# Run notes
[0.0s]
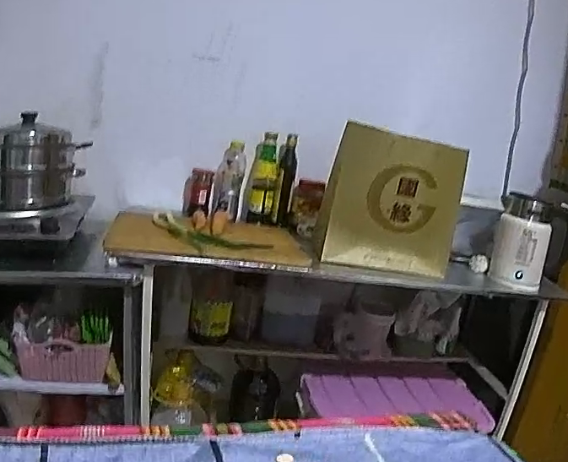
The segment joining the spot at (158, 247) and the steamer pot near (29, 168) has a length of thirty-seven centimetres.
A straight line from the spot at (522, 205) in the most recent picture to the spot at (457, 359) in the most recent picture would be fifty-eight centimetres long.
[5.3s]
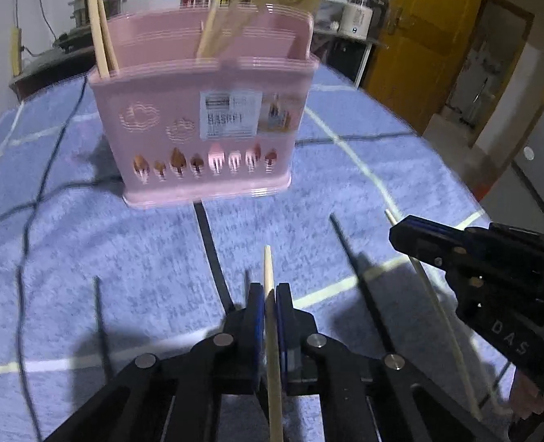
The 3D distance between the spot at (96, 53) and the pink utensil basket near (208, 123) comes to nine centimetres.
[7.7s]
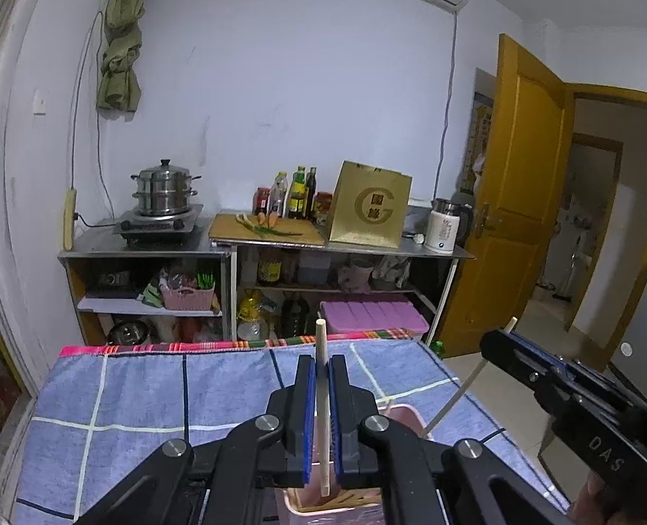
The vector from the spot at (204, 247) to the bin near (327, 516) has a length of one hundred one centimetres.
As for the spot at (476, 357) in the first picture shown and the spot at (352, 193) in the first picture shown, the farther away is the spot at (476, 357) in the first picture shown.
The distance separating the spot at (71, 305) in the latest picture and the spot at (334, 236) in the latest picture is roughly one hundred eighteen centimetres.
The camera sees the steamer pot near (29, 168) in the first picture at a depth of one hundred seven centimetres.
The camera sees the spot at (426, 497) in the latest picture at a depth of five centimetres.
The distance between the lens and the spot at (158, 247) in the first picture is one hundred five centimetres.
